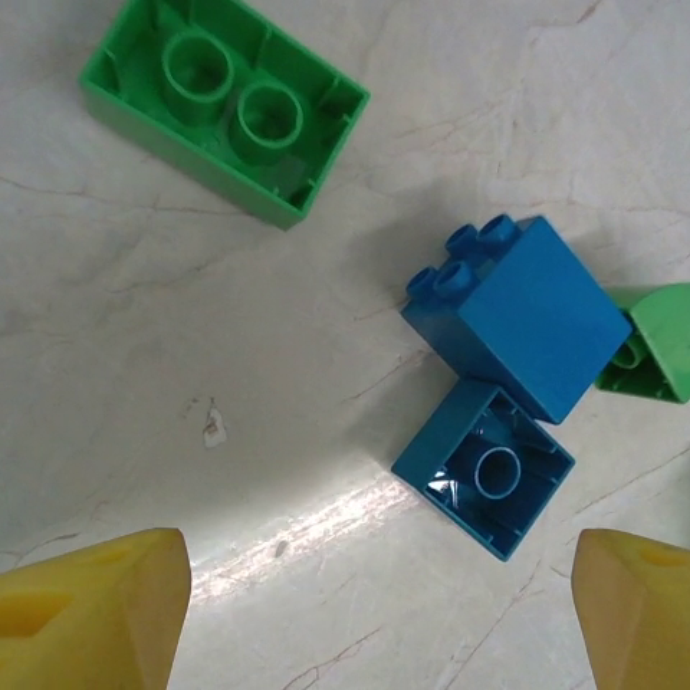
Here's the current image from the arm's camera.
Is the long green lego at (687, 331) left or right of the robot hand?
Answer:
Hmm, right.
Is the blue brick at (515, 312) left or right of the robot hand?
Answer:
Hmm, right.
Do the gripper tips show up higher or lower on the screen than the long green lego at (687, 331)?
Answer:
The gripper tips are lower in the shot.
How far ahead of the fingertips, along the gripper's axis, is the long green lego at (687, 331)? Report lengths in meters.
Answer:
Around 0.064 m to go.
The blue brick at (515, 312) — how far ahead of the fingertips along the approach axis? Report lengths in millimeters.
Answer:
Approx. 49 mm.
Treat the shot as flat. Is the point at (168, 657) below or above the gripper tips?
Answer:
The point at (168, 657) appears below the gripper tips in the shot.
